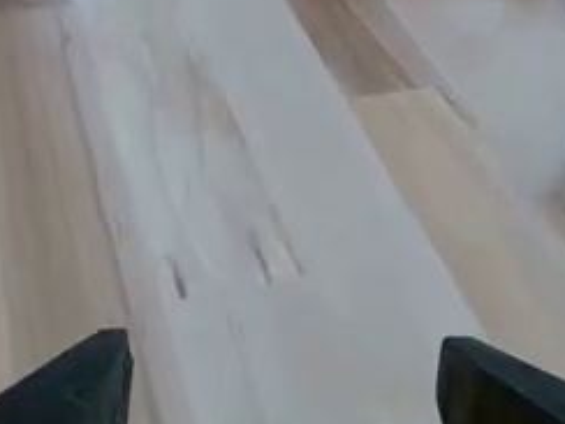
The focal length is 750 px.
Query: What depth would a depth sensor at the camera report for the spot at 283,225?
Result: roughly 240 millimetres
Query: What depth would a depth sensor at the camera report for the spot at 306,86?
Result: roughly 292 millimetres
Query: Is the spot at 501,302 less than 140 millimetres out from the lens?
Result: nope
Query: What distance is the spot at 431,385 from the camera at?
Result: roughly 205 millimetres
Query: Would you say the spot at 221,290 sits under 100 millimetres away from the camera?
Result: nope
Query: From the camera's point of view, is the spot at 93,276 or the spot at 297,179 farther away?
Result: the spot at 297,179
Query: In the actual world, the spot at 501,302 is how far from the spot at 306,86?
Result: roughly 113 millimetres
